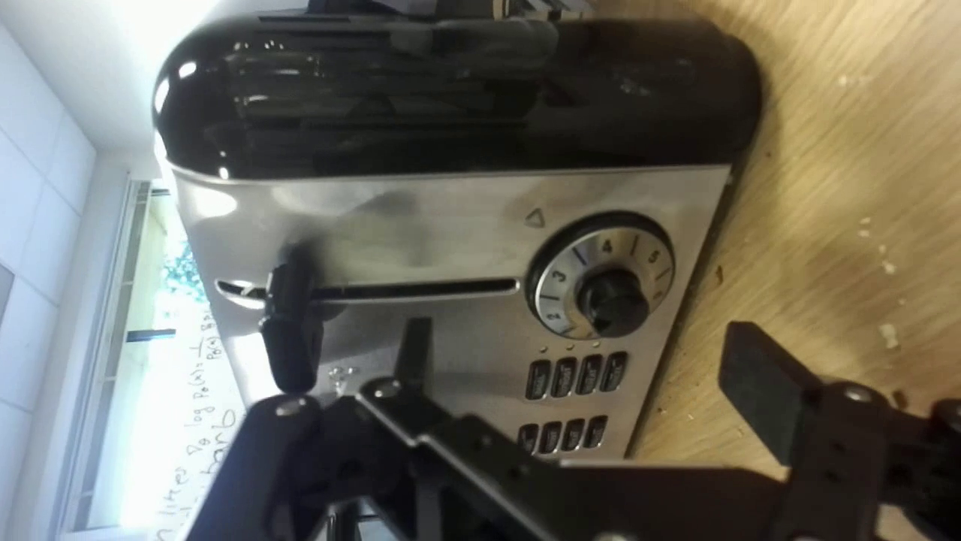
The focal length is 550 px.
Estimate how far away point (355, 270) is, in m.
0.16
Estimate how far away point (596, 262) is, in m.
0.17
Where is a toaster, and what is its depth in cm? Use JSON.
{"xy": [478, 152], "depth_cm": 14.8}
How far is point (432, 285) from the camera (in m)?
0.17
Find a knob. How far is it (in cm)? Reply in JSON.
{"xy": [612, 303], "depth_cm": 16.6}
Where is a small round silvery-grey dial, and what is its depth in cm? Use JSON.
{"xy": [602, 271], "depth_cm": 17.0}
